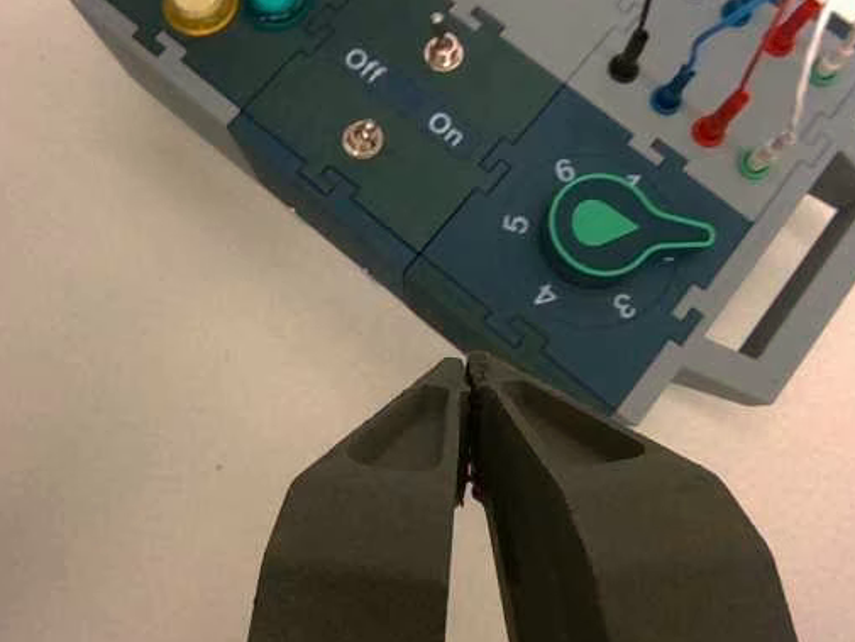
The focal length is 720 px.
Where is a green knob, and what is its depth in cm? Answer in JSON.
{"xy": [606, 227], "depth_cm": 27.7}
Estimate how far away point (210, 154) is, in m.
0.399
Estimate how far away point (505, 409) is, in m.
0.108
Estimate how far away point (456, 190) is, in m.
0.303
